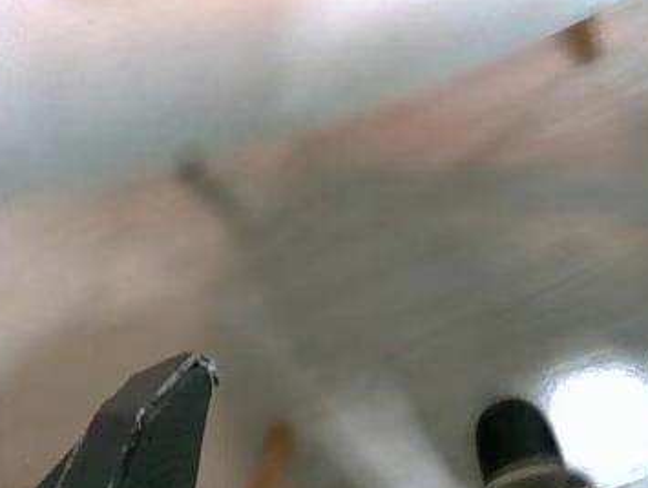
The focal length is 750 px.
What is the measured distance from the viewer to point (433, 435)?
63.6 cm

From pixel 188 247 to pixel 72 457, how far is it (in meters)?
0.61

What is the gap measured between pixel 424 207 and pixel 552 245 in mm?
113

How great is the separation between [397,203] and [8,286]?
1.170 feet

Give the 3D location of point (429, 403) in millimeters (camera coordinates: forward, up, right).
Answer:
(639, -139, 93)

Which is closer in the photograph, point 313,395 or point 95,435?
point 95,435

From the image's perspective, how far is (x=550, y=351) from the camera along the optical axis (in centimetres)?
62.0

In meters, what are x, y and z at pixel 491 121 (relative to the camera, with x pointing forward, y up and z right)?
(0.629, 0.103, 0.142)

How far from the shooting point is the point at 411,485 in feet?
2.10

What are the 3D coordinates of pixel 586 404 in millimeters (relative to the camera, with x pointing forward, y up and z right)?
(606, -135, 222)

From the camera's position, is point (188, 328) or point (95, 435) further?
point (188, 328)

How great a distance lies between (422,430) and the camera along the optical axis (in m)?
0.64

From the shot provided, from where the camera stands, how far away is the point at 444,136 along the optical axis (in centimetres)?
63.6

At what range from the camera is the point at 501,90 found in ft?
2.05

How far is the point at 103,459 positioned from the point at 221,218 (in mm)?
609

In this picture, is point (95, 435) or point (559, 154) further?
point (559, 154)

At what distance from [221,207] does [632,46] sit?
14.69 inches

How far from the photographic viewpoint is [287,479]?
0.66 meters

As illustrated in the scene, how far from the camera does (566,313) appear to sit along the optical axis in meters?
0.62

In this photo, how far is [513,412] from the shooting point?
1.951ft

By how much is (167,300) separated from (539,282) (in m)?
0.33
